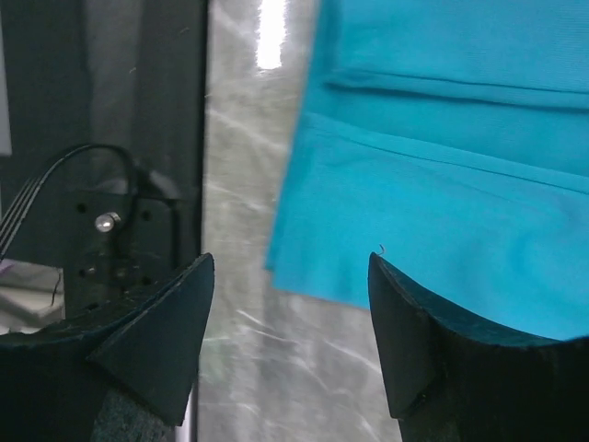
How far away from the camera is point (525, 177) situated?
186mm

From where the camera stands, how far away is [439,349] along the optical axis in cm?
6.9

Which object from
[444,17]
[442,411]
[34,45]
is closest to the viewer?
[442,411]

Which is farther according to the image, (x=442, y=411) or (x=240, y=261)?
(x=240, y=261)

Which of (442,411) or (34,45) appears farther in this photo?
(34,45)

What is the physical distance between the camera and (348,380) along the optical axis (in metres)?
0.223

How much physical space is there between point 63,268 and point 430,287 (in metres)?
0.220

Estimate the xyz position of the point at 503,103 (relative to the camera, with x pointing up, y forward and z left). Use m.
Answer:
(0.058, 0.181, -0.102)

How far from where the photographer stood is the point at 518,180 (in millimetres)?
187

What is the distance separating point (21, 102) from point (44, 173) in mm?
42

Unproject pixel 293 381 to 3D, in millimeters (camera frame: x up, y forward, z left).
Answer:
(-102, 227, 5)

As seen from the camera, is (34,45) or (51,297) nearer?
(34,45)

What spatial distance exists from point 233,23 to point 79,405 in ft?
0.615

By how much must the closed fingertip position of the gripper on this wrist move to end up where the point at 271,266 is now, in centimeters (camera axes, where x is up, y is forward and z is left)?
(-0.9, 6.5, 1.2)

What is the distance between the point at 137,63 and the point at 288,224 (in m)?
0.122

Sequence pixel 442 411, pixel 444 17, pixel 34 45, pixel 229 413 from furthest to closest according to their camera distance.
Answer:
pixel 229 413 > pixel 34 45 > pixel 444 17 > pixel 442 411

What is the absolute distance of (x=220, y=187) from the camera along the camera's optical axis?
0.209m

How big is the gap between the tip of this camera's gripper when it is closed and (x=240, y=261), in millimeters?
74

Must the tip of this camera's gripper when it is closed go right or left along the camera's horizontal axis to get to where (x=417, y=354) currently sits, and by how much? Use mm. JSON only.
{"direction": "right", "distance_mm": 32}

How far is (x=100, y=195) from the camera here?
0.692 feet

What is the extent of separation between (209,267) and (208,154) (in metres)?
0.086

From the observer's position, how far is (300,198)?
8.02 inches

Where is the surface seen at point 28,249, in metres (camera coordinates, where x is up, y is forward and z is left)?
(-0.019, 0.226, 0.172)

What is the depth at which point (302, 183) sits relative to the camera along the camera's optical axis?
20.2 centimetres

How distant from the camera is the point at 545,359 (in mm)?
43

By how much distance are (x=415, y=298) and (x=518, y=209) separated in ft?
0.421

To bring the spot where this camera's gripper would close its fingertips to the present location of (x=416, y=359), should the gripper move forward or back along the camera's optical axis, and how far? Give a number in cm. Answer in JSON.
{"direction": "back", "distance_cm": 6.6}
